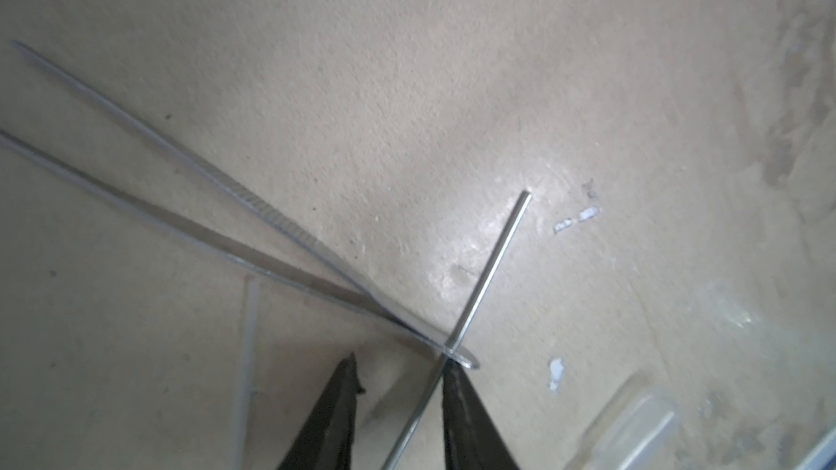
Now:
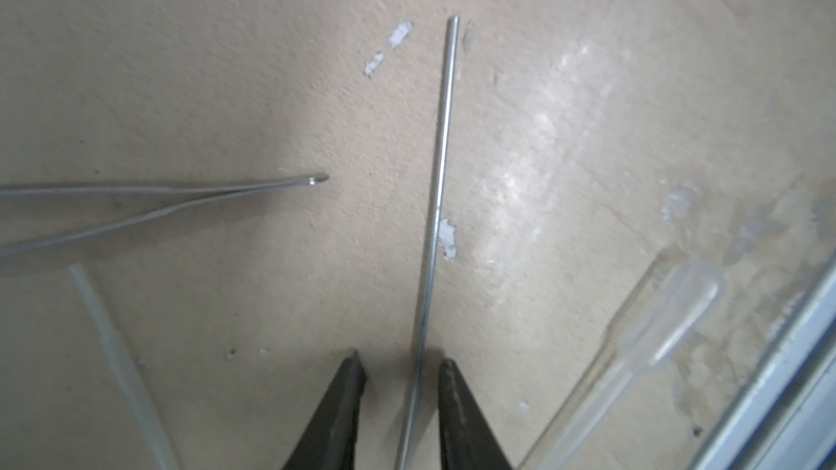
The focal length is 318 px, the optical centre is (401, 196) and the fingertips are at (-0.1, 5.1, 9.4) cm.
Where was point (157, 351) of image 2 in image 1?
[277, 383]
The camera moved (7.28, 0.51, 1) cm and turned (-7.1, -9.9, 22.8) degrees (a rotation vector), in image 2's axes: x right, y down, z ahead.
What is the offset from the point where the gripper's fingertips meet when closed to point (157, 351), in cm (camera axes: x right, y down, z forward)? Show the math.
In image 1: (277, 383)
Lens distortion: small
Without the rotation = (277, 383) rotated by (7.1, 9.9, -22.8) degrees = (407, 349)
Shift in x = 407 − 157 = 250 px
Pixels from centre = 407 − 401 = 6 px
Depth = (focal length × move right − pixels from centre × move ahead) / shift = (318 × 7.28 − 6 × 1) / 250 = (2315.04 − 6) / 250 = 2309.04 / 250 = 9.2 cm
Right of the camera ≈ -7.1 cm
Down from the camera ≈ 4.2 cm
From the fingertips = (right, down, depth) − fingertips = (-7.1, 4.2, 9.2) − (-0.1, 5.1, 9.4) = (-7.0, -0.9, -0.2) cm
If I closed now, would that point be between the fingertips? no
